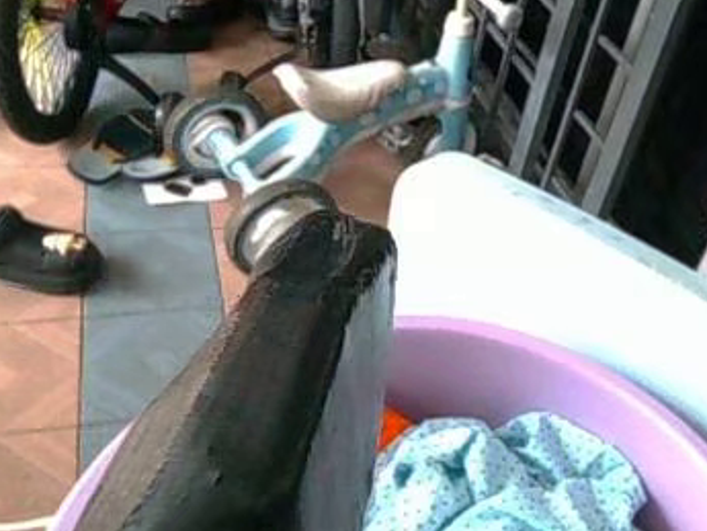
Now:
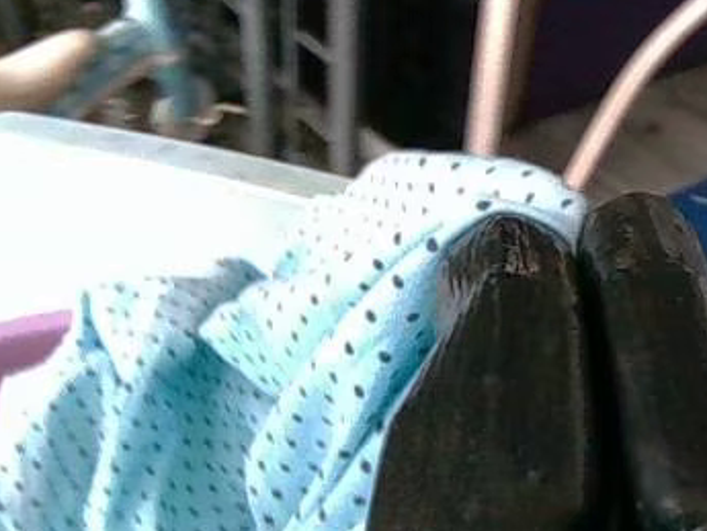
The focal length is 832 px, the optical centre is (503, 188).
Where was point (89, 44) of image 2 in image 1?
[400, 76]
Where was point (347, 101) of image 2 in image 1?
[607, 185]
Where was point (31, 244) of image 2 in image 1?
[450, 261]
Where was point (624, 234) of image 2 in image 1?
on the gripper
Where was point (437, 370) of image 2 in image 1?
on the gripper
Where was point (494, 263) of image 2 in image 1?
on the gripper
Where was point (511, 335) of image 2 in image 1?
on the gripper
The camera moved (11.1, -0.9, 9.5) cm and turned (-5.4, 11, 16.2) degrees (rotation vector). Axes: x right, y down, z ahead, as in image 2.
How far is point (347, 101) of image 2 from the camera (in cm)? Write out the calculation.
In image 1: (607, 185)
Lens distortion: small
Without the rotation = (607, 185) rotated by (5.4, -11, -16.2) degrees = (433, 101)
Disparity in x = 433 − 347 = 86 px
Pixels from centre = 433 − 503 = -70 px
Depth = (focal length × move right − pixels from centre × move ahead) ÷ disparity = (832 × 11.1 − (-70) × 9.5) ÷ 86 = (9235.2 − (-665)) ÷ 86 = 9900.2 ÷ 86 = 115.1 cm
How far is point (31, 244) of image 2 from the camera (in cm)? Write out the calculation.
In image 1: (450, 261)
Lens distortion: small
Without the rotation = (450, 261) rotated by (5.4, -11, -16.2) degrees = (301, 219)
Disparity in x = 301 − 31 = 270 px
Pixels from centre = 301 − 503 = -202 px
Depth = (focal length × move right − pixels from centre × move ahead) ÷ disparity = (832 × 11.1 − (-202) × 9.5) ÷ 270 = (9235.2 − (-1919)) ÷ 270 = 11154.2 ÷ 270 = 41.3 cm
